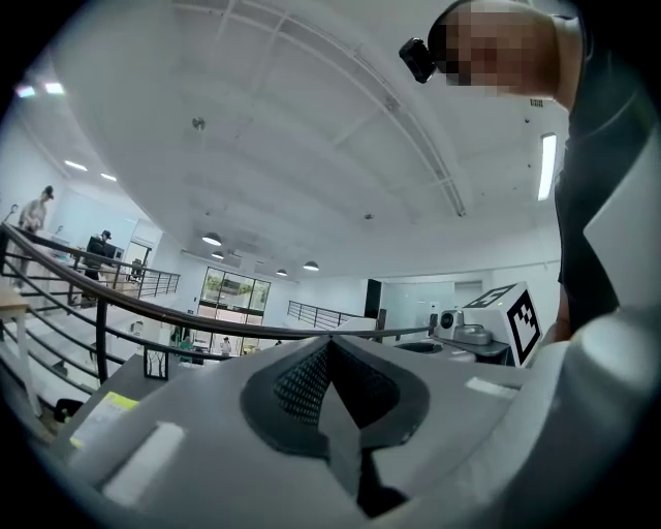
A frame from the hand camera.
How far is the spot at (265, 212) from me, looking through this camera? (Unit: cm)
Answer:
426.6 centimeters
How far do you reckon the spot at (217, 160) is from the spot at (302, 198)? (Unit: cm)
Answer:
211.8 centimeters
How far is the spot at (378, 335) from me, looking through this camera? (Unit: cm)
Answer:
161.8 centimeters
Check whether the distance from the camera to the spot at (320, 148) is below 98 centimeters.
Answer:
no
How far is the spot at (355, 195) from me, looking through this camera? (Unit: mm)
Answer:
3353 millimeters
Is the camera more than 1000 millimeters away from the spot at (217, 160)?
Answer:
yes
